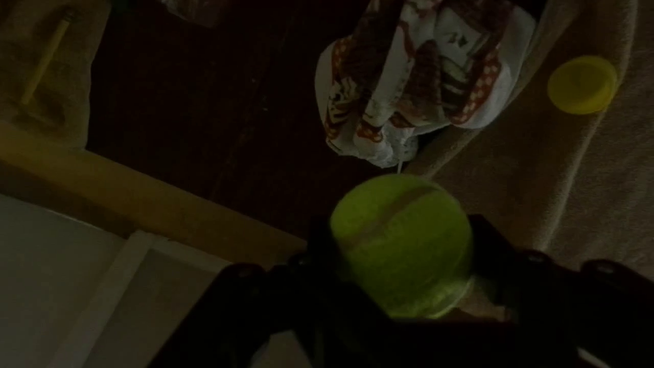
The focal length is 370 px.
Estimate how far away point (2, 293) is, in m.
1.53
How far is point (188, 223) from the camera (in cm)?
176.7
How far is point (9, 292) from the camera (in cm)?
154.1
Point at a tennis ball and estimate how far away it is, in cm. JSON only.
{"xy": [403, 250], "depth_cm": 13.6}
